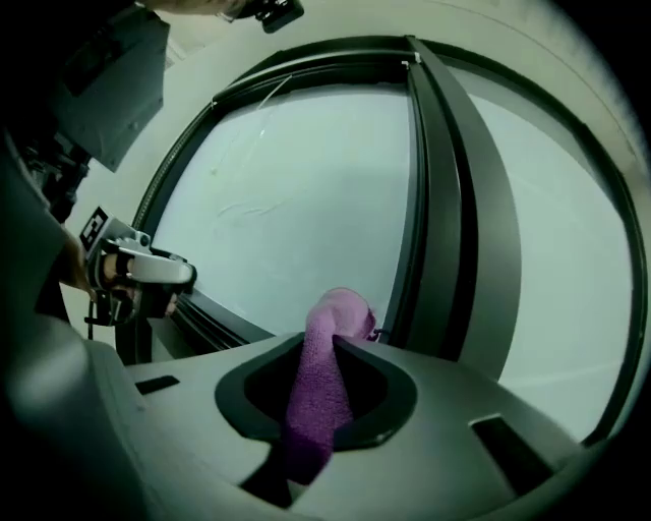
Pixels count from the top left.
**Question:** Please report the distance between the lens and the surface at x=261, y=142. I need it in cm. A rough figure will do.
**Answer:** 34 centimeters.

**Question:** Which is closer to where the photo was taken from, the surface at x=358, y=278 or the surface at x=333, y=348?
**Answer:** The surface at x=333, y=348.

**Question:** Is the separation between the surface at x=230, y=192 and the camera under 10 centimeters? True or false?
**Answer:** False.

